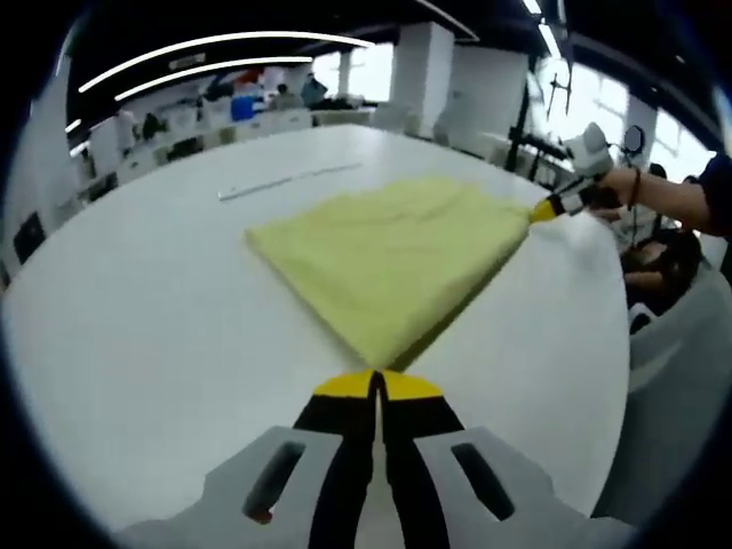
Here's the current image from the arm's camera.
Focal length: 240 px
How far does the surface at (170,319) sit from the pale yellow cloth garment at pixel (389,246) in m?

0.225 meters

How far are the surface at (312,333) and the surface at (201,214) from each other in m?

0.281 meters

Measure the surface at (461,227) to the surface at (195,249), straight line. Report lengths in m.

0.332 meters

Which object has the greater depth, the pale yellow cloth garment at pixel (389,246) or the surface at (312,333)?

the pale yellow cloth garment at pixel (389,246)

